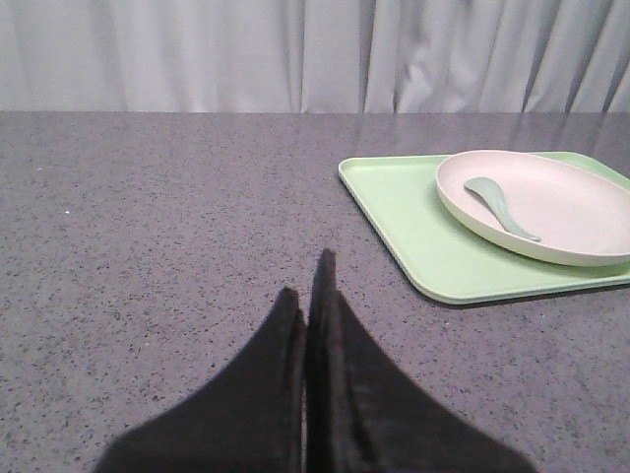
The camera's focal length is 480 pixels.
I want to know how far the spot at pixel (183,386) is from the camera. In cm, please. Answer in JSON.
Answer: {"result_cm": 30.6}
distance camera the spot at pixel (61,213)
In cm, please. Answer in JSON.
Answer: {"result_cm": 46.3}
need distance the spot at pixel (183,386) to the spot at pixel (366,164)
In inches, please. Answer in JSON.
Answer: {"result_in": 14.8}
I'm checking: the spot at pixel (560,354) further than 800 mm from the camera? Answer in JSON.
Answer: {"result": false}
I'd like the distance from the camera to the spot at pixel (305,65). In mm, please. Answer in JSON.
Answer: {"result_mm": 732}
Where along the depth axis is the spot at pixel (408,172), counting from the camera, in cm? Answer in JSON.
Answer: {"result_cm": 60.4}
